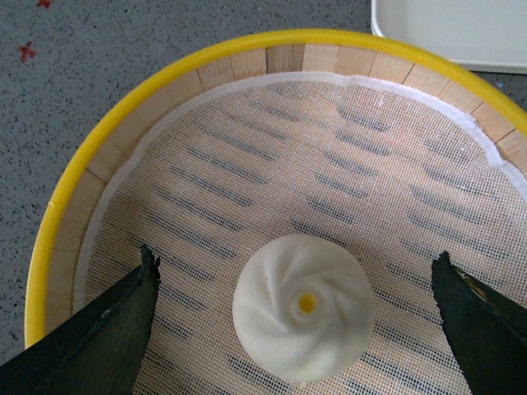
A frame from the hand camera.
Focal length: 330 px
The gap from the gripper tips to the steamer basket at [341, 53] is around eleven centimetres.
